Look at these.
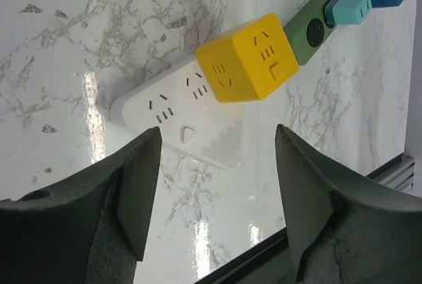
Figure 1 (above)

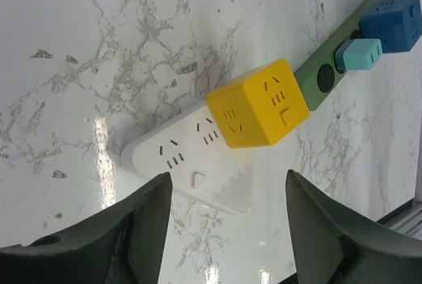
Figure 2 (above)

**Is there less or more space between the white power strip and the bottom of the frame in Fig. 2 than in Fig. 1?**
less

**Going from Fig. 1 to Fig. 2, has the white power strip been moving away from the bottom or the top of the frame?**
the top

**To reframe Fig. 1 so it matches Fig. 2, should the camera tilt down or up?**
up

